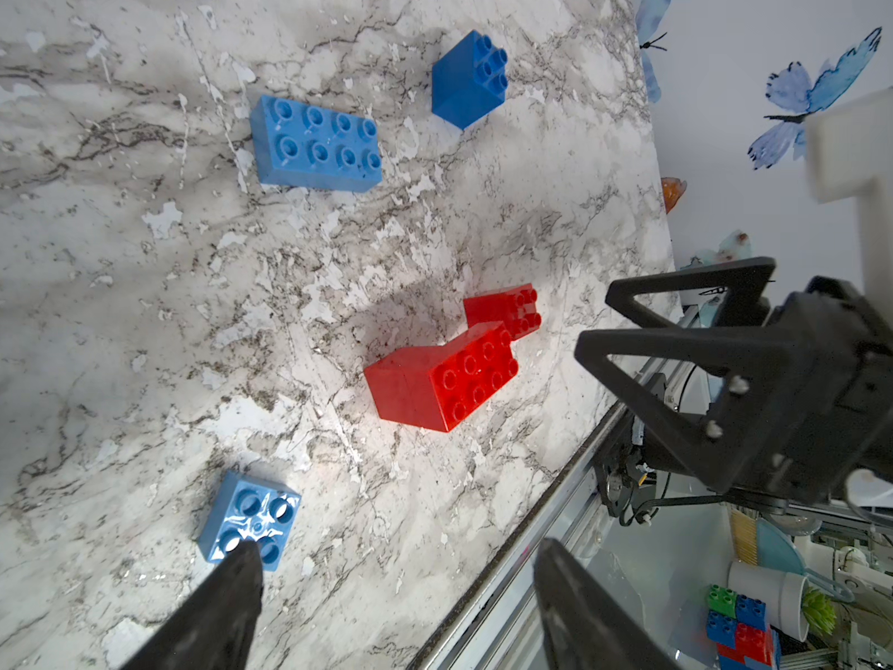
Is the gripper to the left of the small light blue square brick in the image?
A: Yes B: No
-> B
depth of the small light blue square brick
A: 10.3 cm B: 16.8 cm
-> B
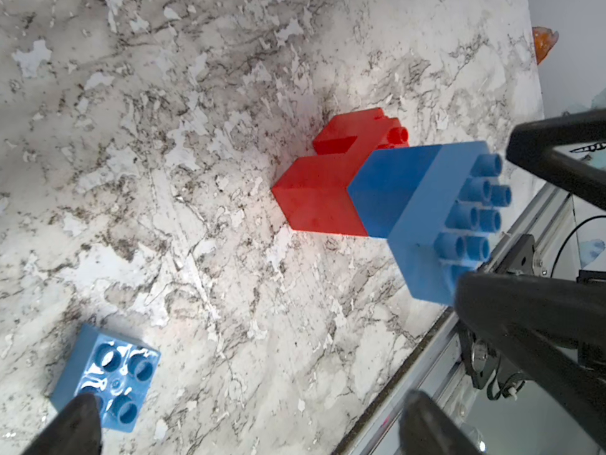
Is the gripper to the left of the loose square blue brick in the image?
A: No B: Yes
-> A
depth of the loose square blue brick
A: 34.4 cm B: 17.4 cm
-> B
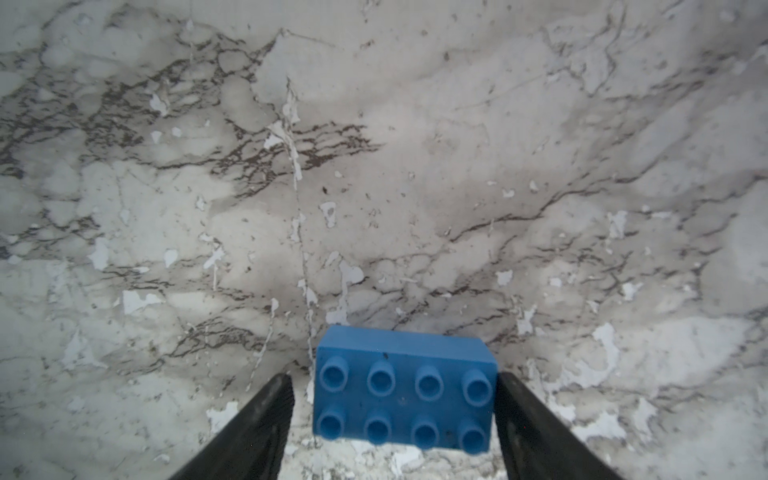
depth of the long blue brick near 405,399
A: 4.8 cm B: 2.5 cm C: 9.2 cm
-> C
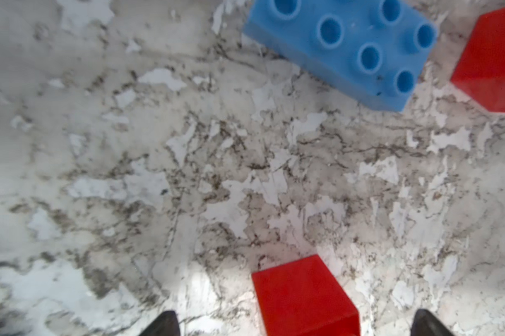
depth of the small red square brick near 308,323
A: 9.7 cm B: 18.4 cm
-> A
